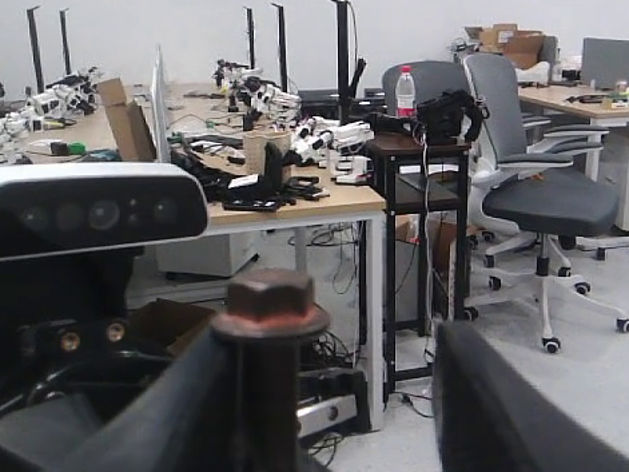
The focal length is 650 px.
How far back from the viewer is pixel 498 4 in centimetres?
414.9

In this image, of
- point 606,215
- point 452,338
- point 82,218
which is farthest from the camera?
point 606,215

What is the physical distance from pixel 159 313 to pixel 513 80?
1.67m

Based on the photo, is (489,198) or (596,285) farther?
(596,285)

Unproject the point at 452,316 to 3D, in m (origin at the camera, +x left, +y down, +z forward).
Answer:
(-0.509, 0.295, 2.430)

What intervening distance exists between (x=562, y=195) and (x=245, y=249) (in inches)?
56.24

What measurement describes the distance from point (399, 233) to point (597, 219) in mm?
702

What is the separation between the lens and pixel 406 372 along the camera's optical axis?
86.43 inches

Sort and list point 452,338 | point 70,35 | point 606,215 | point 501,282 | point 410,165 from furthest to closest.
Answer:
point 70,35, point 501,282, point 606,215, point 410,165, point 452,338

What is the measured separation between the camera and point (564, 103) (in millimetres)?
3249

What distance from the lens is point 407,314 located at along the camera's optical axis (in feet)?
8.28

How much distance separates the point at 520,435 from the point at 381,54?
4.29 metres

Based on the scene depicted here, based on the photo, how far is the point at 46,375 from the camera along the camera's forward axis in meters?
0.19

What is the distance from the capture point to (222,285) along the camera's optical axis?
295.4 centimetres

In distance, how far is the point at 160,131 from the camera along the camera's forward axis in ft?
6.08

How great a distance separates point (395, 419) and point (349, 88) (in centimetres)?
102.0

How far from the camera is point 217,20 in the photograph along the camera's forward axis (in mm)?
3903

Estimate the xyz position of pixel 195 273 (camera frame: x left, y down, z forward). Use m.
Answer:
(0.542, 0.168, 3.034)

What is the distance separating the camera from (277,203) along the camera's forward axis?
1.75 meters

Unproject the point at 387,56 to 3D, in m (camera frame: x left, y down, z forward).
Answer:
(-0.479, -1.169, 4.193)

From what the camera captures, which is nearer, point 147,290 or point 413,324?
point 413,324

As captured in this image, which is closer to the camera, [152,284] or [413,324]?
[413,324]

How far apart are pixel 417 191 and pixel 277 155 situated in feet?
1.66
